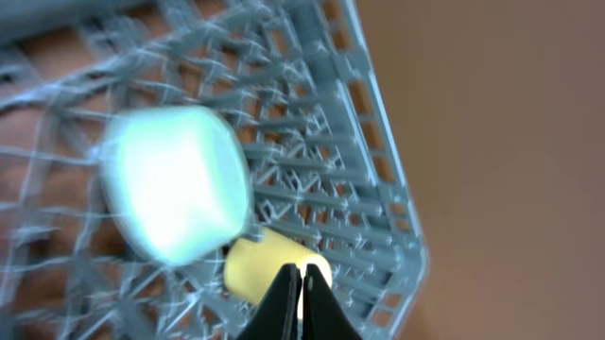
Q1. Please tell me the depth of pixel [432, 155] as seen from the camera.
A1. Approximately 18.1 inches.

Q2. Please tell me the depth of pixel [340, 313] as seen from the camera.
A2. Approximately 2.5 inches.

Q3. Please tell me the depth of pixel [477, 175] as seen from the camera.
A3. Approximately 16.9 inches.

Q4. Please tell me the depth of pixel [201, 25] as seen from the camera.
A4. Approximately 11.7 inches.

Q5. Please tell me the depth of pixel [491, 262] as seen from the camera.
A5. Approximately 19.6 inches.

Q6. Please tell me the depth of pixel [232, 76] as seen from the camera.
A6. Approximately 13.0 inches.

